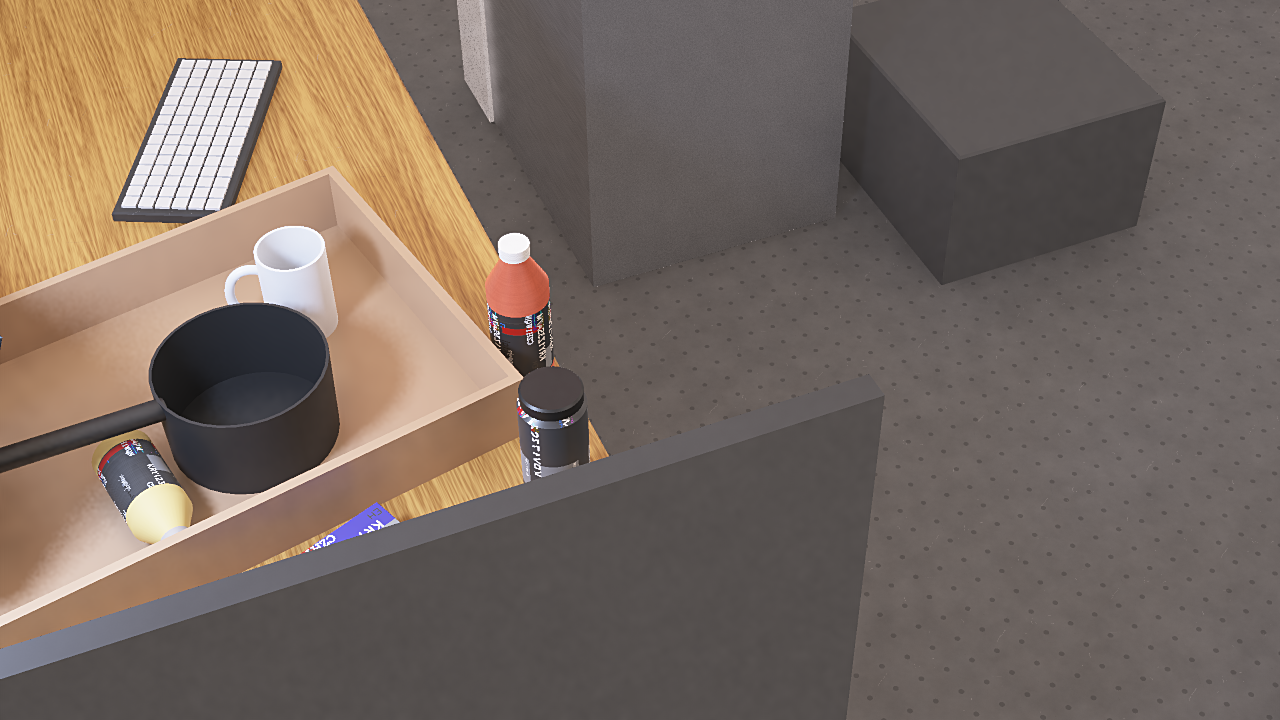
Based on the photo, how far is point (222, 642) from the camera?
0.977m

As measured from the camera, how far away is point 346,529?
1.605m

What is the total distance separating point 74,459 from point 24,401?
0.345 feet

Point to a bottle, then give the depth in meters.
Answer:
(520, 307), 1.704 meters

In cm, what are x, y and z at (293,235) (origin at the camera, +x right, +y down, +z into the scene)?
(-35.5, -12.8, 181.3)

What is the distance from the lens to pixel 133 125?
2.109 m

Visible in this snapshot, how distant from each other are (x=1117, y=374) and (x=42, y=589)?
5.870ft

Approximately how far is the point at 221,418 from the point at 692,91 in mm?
1239

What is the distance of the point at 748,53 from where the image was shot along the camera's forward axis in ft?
9.098

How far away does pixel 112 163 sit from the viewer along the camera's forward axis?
2.057 m

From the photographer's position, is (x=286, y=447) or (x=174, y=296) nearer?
(x=286, y=447)

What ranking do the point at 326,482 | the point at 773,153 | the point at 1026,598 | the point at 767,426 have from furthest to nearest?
the point at 773,153 > the point at 1026,598 > the point at 326,482 > the point at 767,426

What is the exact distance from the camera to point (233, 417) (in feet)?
5.747

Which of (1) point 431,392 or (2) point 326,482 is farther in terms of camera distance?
(1) point 431,392

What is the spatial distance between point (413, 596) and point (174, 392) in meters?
0.796

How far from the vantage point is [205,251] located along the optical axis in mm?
1883

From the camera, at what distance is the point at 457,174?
126.16 inches

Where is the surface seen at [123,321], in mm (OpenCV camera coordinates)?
(-543, -41, 1860)
